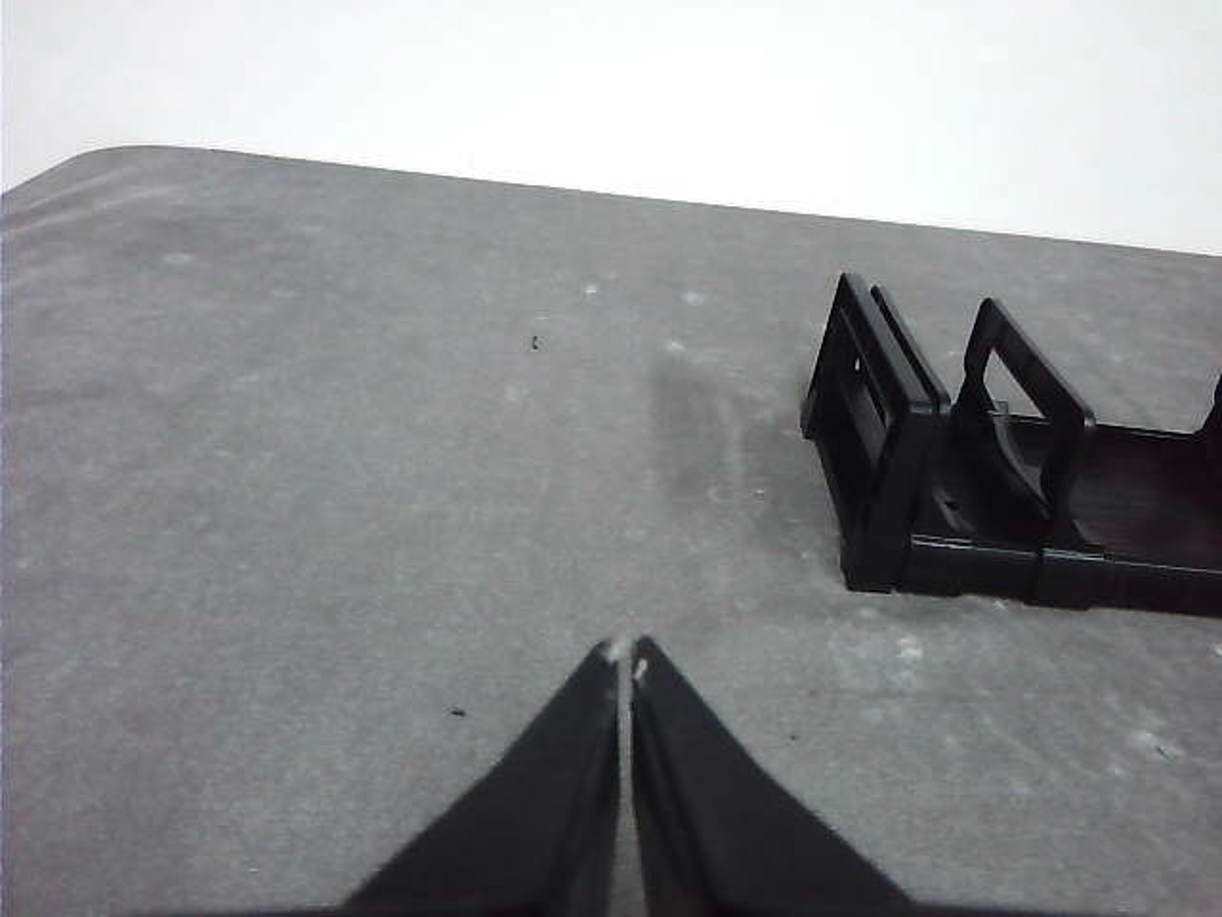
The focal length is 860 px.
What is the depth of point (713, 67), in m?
0.661
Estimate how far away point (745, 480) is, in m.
0.375
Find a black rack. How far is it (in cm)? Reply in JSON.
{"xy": [1058, 507], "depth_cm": 31.7}
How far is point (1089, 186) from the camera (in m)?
0.712
